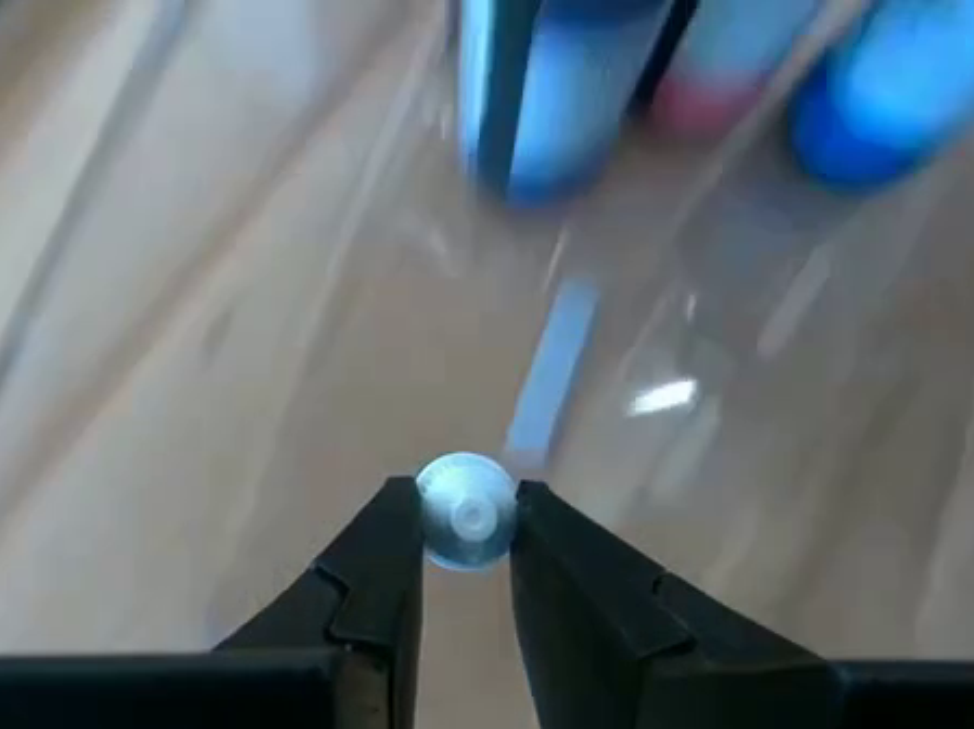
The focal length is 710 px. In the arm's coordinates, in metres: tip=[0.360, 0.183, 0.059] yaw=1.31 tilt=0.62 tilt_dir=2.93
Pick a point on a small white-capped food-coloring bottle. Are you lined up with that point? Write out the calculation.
Small white-capped food-coloring bottle: pixel (469, 515)
Where the gripper would land, going straight down: (480, 519)
Offset right in the picture ≈ -0.002 m
Offset up in the picture ≈ -0.001 m
Picture right, in the arm's axes = (cos(yaw), sin(yaw)) = (cos(1.31), sin(1.31)) = (0.258, 0.966)
Picture up, in the arm's axes = (-sin(yaw), cos(yaw)) = (-0.966, 0.258)
Move = offset right × picture right + offset up × picture up = -0.002 × (0.258, 0.966) + (-0.001) × (-0.966, 0.258) = (0.000, -0.002) m
Target = tip + move = (0.360, 0.183) + (0.000, -0.002) = (0.360, 0.181) m
Length of the move = √(0.000² + (-0.002)²) = 0.002 m
Lined up (within 0.02 m)? 0.002 < 0.02, so yes
